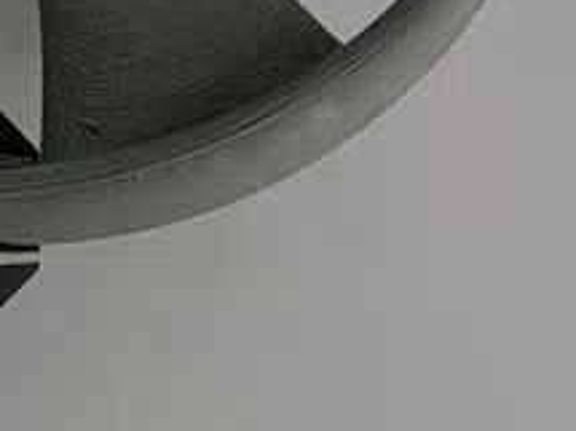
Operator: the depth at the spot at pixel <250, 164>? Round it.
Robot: 12 centimeters
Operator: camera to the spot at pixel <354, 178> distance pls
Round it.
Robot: 31 centimeters
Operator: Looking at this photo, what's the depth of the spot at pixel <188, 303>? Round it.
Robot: 30 centimeters
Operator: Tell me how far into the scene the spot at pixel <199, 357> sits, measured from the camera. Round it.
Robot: 30 centimeters
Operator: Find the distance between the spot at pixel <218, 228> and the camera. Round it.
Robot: 31 centimeters
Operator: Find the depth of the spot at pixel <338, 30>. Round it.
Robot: 31 centimeters
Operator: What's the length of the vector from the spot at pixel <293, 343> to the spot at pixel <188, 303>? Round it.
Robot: 6 centimeters
